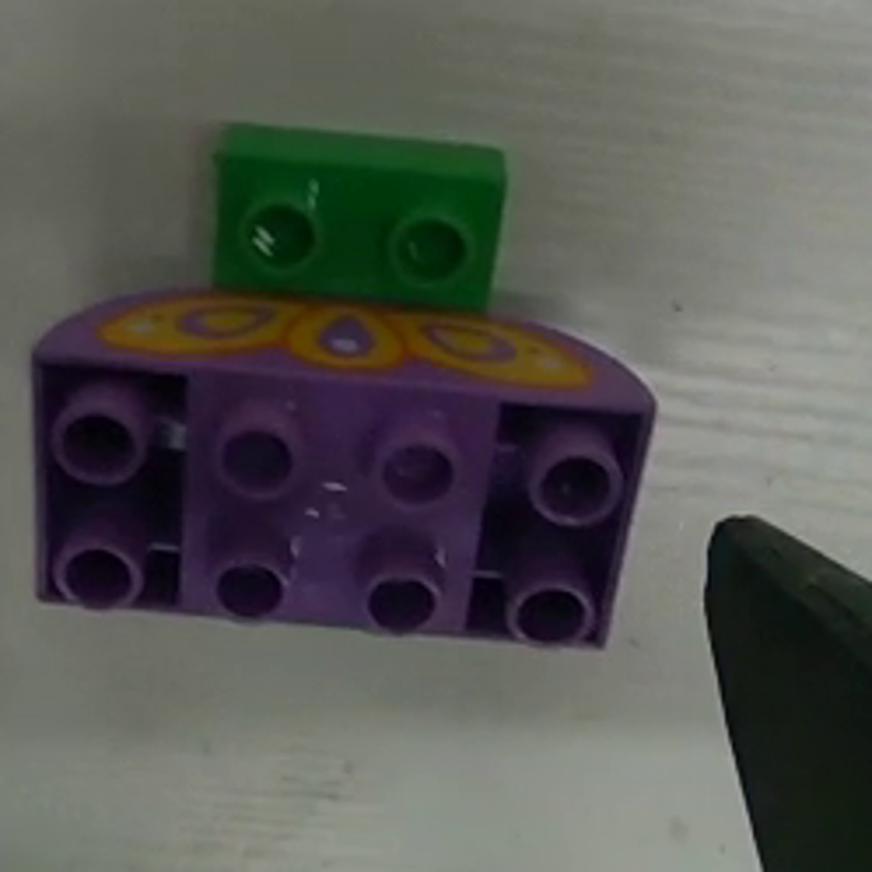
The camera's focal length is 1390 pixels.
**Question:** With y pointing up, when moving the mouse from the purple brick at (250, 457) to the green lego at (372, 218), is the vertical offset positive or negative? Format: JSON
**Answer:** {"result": "positive"}

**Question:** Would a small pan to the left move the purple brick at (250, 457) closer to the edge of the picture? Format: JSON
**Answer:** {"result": "no"}

